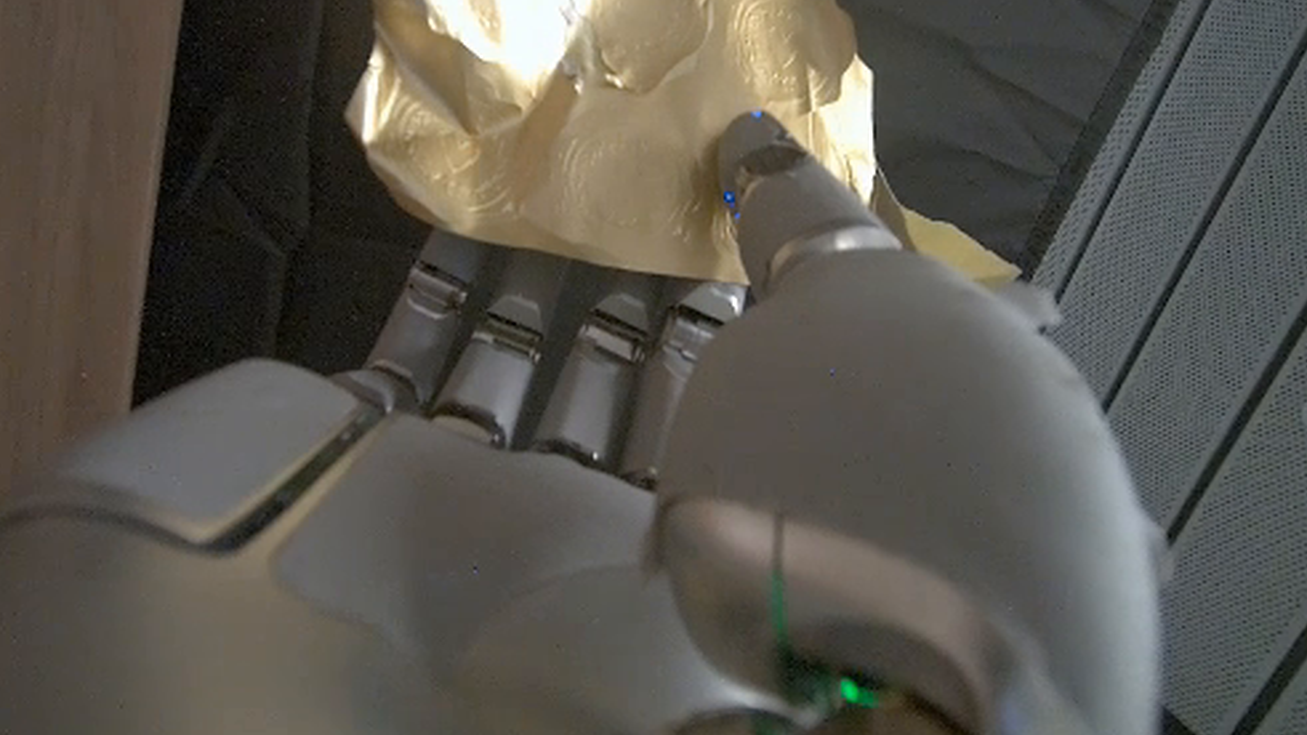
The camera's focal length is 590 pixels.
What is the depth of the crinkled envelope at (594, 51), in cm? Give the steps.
Physical span ≈ 11.3 cm
Opposite edges: (376, 8), (869, 107)
Span in pixels = √((869 − 376)² + (107 − 8)²) = 503 px
Depth = focal length × physical span ÷ span in pixels = 590 × 11.3 ÷ 503 = 13.3 cm
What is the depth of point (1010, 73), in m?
0.60
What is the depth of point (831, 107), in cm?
14.2
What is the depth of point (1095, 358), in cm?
126.9
